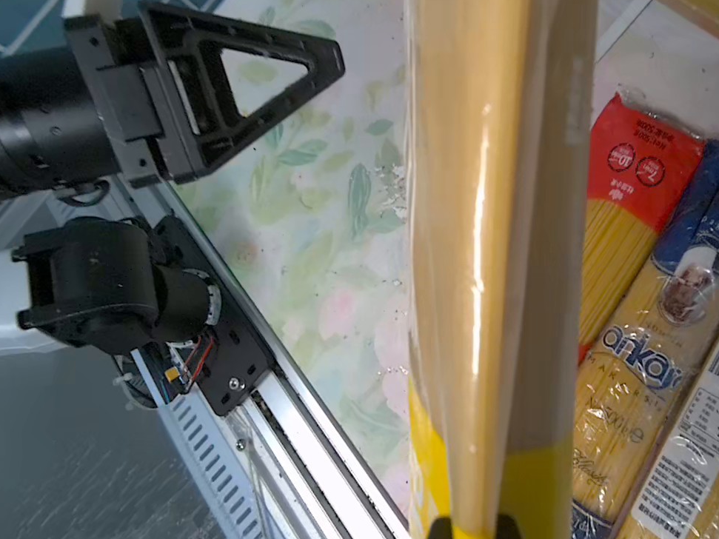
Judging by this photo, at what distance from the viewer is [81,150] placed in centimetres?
25.9

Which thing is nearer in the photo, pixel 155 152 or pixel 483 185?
pixel 483 185

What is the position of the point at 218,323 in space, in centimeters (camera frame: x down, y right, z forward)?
(4.6, -12.5, 50.8)

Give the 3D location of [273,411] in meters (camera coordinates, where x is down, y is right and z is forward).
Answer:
(0.117, -0.071, 0.475)

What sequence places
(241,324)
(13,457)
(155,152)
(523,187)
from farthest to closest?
1. (13,457)
2. (241,324)
3. (155,152)
4. (523,187)

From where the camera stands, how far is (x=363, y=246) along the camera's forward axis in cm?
46.5

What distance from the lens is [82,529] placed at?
0.547 m

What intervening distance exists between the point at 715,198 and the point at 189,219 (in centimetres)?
48.6

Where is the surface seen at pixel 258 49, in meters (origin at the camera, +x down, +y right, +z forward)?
(-0.095, -0.045, 0.242)

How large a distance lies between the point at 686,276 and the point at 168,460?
1.561ft

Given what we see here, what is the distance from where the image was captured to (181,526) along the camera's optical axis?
49.7 centimetres

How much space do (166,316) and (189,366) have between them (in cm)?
6.3

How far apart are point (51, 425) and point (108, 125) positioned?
0.453 m

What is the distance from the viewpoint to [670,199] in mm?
330

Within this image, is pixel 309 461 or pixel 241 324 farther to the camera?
pixel 241 324

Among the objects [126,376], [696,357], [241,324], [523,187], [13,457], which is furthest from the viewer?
[13,457]

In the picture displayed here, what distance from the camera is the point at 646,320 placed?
32.3cm

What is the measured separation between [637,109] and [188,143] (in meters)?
0.341

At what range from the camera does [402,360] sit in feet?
1.406

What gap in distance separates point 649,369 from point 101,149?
1.126ft

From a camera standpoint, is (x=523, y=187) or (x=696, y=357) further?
(x=696, y=357)

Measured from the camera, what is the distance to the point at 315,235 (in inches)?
19.30

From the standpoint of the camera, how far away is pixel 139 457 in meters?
0.533
